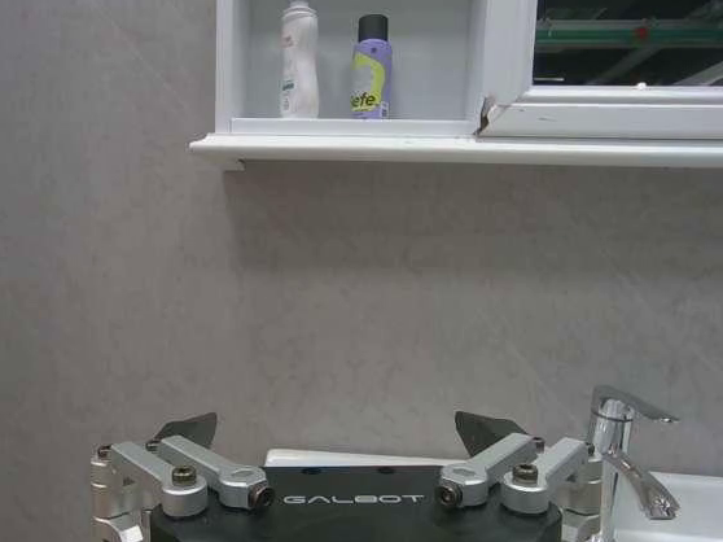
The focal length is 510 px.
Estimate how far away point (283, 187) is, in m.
0.631
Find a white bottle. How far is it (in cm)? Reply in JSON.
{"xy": [298, 91], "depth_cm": 54.3}
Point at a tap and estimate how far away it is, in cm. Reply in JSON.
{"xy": [614, 409], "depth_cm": 52.7}
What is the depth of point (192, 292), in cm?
65.9
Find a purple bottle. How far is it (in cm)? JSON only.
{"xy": [373, 51], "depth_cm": 54.4}
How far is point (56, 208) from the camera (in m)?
0.662
